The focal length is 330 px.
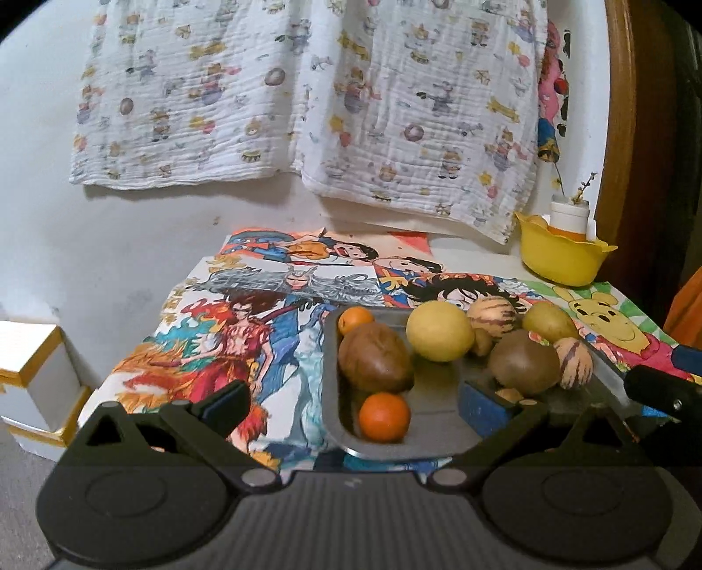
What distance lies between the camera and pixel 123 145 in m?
0.464

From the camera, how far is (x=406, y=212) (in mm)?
591

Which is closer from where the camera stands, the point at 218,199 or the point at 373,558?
the point at 373,558

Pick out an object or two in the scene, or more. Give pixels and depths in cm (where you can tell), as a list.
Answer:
- big yellow fruit (440, 330): 27.6 cm
- white box (31, 381)
- grey metal tray (333, 421): 20.1 cm
- brown oval fruit (374, 358): 22.3 cm
- yellow bowl (561, 259): 49.3 cm

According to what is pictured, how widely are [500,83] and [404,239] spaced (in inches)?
14.96

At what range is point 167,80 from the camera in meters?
0.425

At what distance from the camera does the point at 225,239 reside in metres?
0.599

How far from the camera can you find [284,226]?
60.2 cm

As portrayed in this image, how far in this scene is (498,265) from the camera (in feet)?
1.964

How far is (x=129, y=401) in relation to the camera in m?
0.180

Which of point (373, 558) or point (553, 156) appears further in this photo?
point (553, 156)

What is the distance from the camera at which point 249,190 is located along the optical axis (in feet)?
1.845

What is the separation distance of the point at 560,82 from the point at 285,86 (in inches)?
23.30

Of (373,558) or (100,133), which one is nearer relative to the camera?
(373,558)

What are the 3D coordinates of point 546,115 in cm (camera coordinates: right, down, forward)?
(41.4, -40.7, 52.4)

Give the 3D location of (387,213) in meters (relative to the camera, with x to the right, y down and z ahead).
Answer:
(0.062, -0.170, 0.591)

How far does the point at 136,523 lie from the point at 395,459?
6.42 inches

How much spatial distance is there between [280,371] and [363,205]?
0.400 metres
